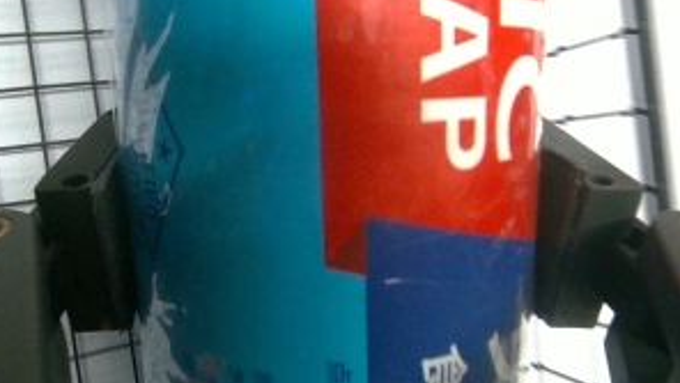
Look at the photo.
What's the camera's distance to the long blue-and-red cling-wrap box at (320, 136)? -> Around 5.8 cm.
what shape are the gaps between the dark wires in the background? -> roughly rectangular
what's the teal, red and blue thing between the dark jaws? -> looks like a wrap package
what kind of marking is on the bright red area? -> it has big white capital letters printed on it, including "ap".
